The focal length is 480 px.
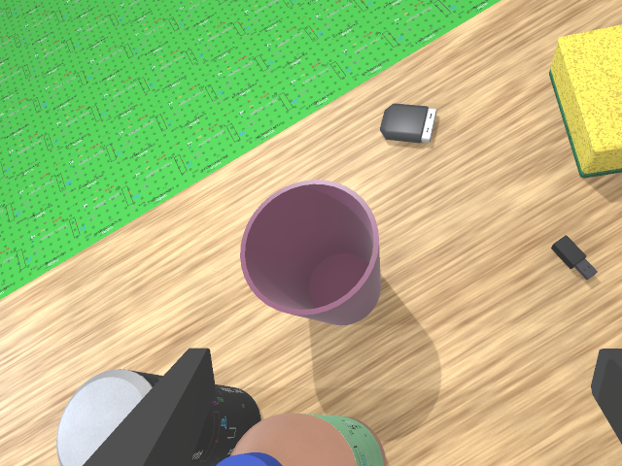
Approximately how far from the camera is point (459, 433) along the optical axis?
300mm

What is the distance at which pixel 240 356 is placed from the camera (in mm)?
360

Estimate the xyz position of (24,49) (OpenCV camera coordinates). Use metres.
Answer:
(-0.907, -0.585, 1.585)

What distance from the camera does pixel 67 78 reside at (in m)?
1.48

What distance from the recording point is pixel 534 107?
368 millimetres

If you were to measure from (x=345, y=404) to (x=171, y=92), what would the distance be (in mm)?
1206

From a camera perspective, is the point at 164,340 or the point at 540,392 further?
the point at 164,340

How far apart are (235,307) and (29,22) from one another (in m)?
1.69

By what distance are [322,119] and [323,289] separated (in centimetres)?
15.5

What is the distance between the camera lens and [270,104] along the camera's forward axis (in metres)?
1.24

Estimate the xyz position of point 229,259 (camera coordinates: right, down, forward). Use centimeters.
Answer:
(-6.5, 2.2, 39.3)

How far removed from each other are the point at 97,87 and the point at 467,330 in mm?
1410

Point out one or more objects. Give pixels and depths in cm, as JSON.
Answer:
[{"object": "plug", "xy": [573, 256], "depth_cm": 30.9}, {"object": "cup", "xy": [314, 252], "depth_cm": 35.2}, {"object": "can", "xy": [122, 395], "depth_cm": 22.7}, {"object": "sponge", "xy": [620, 100], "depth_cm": 30.9}]

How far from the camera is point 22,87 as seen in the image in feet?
4.97

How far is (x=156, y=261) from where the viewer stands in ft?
1.35

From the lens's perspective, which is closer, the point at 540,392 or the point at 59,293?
the point at 540,392

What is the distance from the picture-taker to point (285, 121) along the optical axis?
47.33 inches
